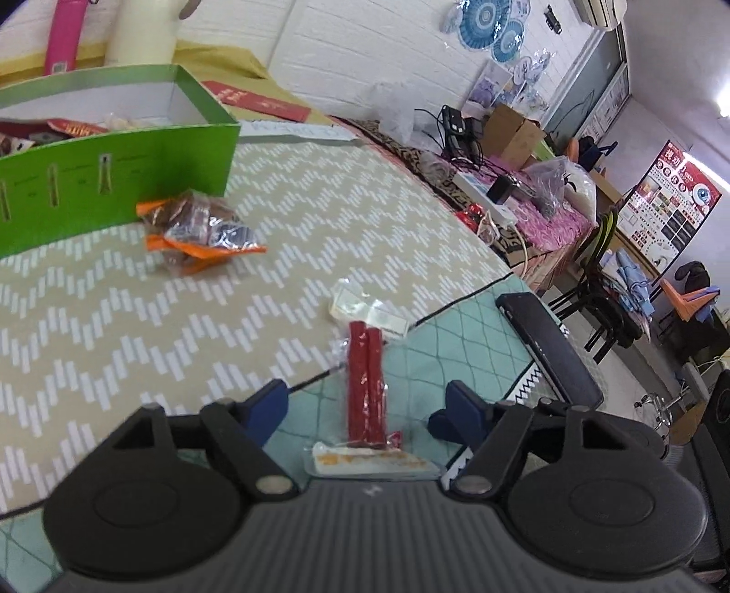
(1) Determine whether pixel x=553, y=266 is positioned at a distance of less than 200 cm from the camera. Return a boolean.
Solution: true
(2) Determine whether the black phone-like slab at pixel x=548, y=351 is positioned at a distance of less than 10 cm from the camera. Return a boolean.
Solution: false
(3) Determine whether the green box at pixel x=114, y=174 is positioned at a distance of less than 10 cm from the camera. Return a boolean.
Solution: false
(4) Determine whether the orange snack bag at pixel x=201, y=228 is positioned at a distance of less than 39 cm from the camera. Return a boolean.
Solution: true
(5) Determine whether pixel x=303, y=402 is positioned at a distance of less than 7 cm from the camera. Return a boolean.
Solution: false
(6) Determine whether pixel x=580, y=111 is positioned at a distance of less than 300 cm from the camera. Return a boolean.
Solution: true
